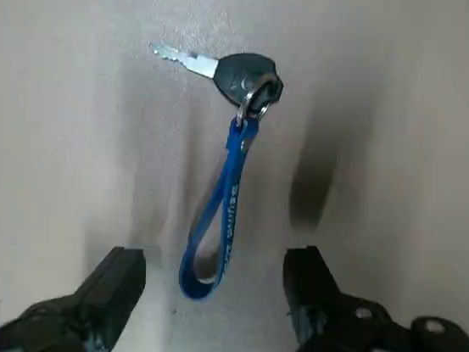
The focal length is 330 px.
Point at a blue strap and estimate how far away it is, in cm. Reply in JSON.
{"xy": [240, 136], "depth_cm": 15.7}
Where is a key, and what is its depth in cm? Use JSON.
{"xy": [235, 72], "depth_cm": 15.7}
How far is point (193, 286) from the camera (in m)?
0.174
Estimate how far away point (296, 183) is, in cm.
17.1
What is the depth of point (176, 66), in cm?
16.1
